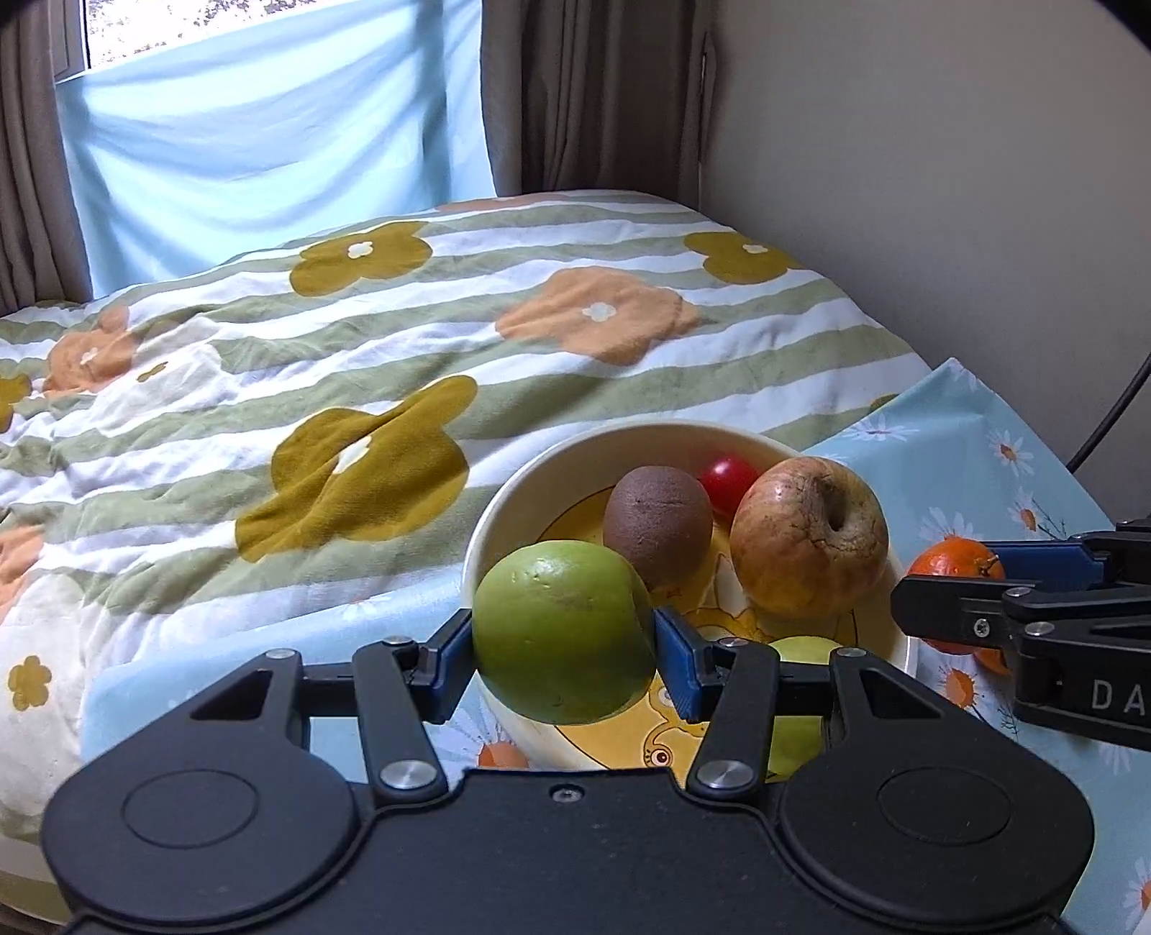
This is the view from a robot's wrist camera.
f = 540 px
the green apple at x=561, y=615 est. width - 4.5 cm
the bowl observed depth - 26.3 cm
distance from camera to the green apple at x=561, y=615 - 12.2 cm
the red tomato at x=729, y=478 depth from viewpoint - 26.5 cm
